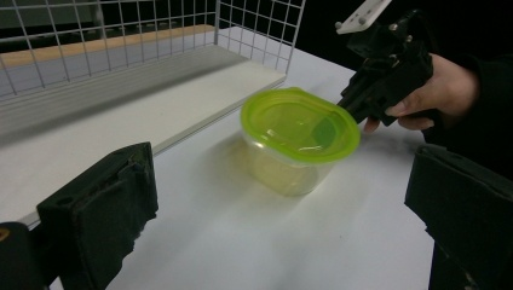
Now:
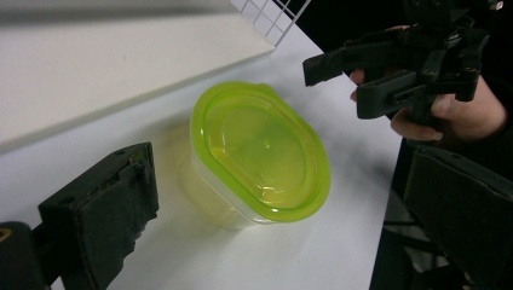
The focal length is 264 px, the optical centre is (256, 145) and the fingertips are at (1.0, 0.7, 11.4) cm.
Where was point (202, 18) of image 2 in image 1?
[220, 72]
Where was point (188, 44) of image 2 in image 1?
[210, 92]
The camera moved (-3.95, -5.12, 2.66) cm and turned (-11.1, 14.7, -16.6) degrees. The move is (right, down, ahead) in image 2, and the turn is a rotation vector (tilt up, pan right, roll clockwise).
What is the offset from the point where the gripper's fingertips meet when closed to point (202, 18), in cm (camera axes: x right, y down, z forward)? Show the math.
In image 1: (220, 72)
Lens distortion: small
With the camera's turn undone = (220, 72) rotated by (11.1, -14.7, 16.6) degrees = (176, -13)
Shift in y = -13 - 18 = -31 px
Pixels from centre = -13 - 145 = -158 px
Depth = (focal length * move down - pixels from centre * move ahead) / shift = (264 * (-5.12) - (-158) * 2.66) / (-31) = (-1351.68 - (-420.28)) / (-31) = -931.4 / (-31) = 30.0 cm
Right of the camera = (x - centre x) * depth / focal length = (202 - 256) * 30.0 / 264 = -6.1 cm
Down from the camera = (y - centre y) * depth / focal length = (18 - 145) * 30.0 / 264 = -14.4 cm
Offset = (right, down, depth) - fingertips = (-6.1, -14.4, 30.0) - (1.0, 0.7, 11.4) = (-7.1, -15.1, 18.6) cm
Would closing now pinch that exact spot? no
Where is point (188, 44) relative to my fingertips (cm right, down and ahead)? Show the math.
In image 1: (210, 92)
Lens distortion: small
With the camera's turn undone = (210, 92) rotated by (11.1, -14.7, 16.6) degrees = (159, 6)
Shift in y = 6 - 44 = -38 px
Pixels from centre = 6 - 145 = -139 px
Depth = (focal length * move down - pixels from centre * move ahead) / shift = (264 * (-5.12) - (-139) * 2.66) / (-38) = (-1351.68 - (-369.74)) / (-38) = -981.94 / (-38) = 25.8 cm
Right of the camera = (x - centre x) * depth / focal length = (188 - 256) * 25.8 / 264 = -6.6 cm
Down from the camera = (y - centre y) * depth / focal length = (44 - 145) * 25.8 / 264 = -9.9 cm
Offset = (right, down, depth) - fingertips = (-6.6, -9.9, 25.8) - (1.0, 0.7, 11.4) = (-7.6, -10.6, 14.4) cm
Would closing now pinch that exact spot? no
